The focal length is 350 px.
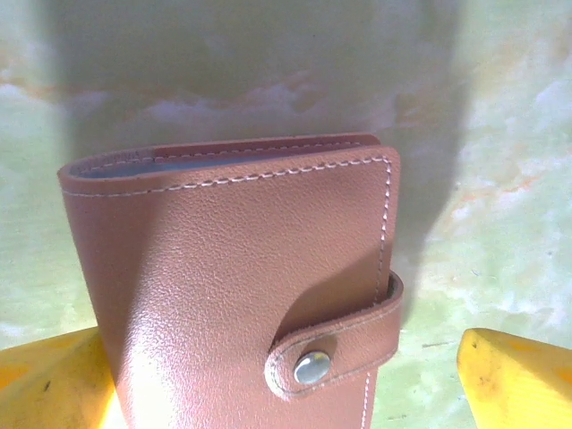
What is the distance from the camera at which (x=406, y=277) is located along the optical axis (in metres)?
0.120

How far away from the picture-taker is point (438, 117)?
10.0cm

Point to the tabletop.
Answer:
[500,178]

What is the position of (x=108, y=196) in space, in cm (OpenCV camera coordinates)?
(-3.2, -0.3, 6.3)

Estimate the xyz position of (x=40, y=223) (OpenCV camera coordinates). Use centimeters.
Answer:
(-6.0, 0.2, 8.6)

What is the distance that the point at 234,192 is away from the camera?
7.1 cm

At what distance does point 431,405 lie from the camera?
150mm

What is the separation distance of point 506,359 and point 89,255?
3.53 inches

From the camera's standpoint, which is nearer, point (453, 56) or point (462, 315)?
point (453, 56)

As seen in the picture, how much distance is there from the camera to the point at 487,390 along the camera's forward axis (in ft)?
0.271

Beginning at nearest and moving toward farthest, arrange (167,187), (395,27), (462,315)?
(167,187)
(395,27)
(462,315)

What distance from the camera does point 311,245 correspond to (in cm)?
8.1

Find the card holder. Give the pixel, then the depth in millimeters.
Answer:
(241, 277), 77 millimeters

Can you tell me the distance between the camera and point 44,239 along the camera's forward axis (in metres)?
0.087

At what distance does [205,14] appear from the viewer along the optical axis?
78 mm

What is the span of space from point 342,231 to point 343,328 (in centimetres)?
2.5

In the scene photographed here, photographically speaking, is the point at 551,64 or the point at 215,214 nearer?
the point at 215,214

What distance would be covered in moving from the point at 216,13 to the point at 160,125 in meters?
0.028

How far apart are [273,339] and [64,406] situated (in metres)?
0.046
